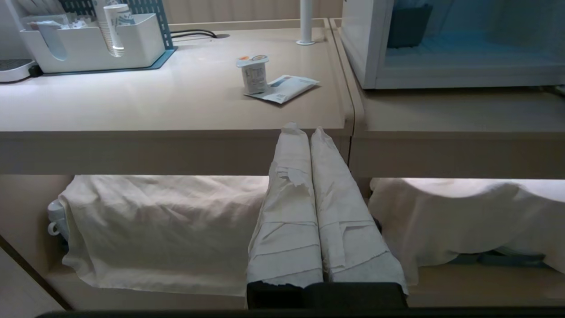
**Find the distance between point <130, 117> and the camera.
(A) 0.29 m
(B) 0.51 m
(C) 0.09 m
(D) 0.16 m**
(B)

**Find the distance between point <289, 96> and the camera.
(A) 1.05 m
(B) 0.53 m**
(B)

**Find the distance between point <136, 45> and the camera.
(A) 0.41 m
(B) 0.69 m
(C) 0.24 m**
(B)

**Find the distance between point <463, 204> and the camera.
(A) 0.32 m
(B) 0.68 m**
(B)

